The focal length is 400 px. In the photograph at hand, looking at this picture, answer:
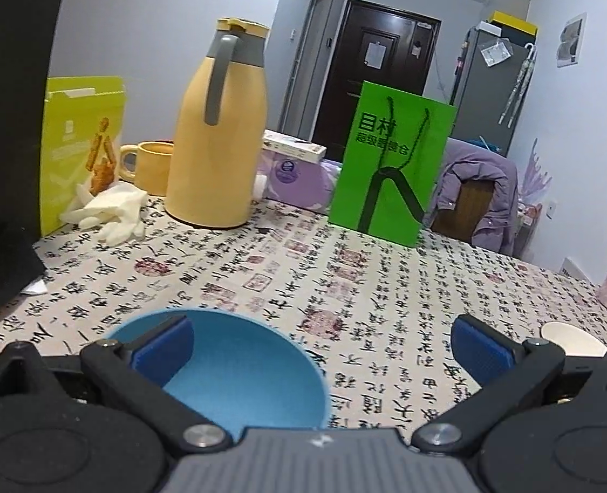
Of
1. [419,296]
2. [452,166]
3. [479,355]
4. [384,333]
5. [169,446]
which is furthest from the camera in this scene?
[452,166]

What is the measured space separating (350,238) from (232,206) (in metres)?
0.216

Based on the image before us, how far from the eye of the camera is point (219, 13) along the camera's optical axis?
2.707 m

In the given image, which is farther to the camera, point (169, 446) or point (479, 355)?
point (479, 355)

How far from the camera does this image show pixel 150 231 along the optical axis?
56.1 centimetres

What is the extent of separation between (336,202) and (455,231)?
2.579 feet

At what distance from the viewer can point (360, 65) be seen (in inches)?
187.28

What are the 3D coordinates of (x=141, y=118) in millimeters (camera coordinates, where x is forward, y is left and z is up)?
(3130, 1396, 1070)

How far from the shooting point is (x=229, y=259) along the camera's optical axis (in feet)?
1.791

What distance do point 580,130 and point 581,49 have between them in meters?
0.575

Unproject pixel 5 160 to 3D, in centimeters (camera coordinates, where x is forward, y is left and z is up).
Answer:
(34.4, 32.7, 8.6)

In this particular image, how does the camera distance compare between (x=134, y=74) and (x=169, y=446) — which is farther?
(x=134, y=74)

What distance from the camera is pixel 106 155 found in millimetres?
577

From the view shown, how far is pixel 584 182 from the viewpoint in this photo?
1.604m

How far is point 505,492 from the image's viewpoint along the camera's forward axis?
4.4 centimetres

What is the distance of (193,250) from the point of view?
0.549 meters

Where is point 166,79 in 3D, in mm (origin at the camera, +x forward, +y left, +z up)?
(2971, 1140, 1350)

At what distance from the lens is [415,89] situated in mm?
4692

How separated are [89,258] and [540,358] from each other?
48.4 cm

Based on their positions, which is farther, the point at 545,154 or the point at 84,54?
the point at 84,54

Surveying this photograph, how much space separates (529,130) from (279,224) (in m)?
2.688

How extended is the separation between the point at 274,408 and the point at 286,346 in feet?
0.162

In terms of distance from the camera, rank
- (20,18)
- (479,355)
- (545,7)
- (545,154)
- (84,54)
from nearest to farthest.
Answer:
(479,355) < (20,18) < (545,154) < (545,7) < (84,54)
